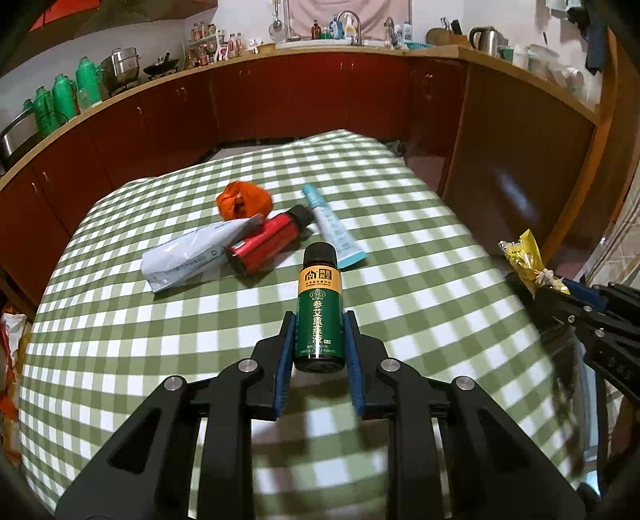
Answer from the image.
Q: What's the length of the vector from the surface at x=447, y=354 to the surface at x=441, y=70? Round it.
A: ~88 cm
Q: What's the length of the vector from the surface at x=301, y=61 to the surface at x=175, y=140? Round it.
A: ~97 cm
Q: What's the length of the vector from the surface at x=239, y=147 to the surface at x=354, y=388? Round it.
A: ~207 cm
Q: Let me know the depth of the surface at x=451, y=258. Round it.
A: ~18 cm
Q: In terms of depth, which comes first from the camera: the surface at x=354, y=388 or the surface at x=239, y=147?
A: The surface at x=354, y=388
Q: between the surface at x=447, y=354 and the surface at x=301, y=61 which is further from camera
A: The surface at x=301, y=61
